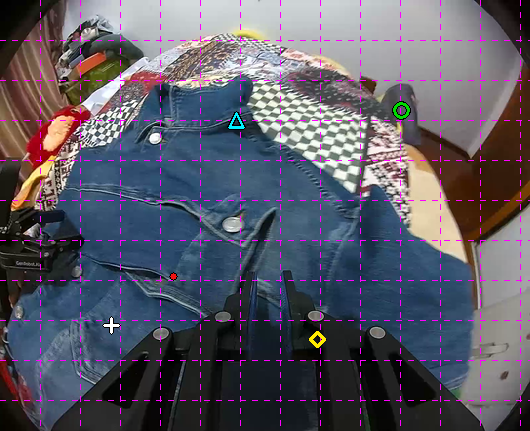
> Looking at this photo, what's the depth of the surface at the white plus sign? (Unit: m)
Approximately 0.118 m.
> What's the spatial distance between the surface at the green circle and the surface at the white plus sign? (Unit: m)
Approximately 1.559 m.
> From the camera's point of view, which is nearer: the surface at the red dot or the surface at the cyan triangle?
The surface at the red dot.
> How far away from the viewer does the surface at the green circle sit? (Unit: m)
Approximately 0.965 m.
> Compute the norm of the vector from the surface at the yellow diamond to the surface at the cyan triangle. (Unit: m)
Approximately 0.241 m.
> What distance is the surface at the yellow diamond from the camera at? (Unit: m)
Approximately 0.066 m.
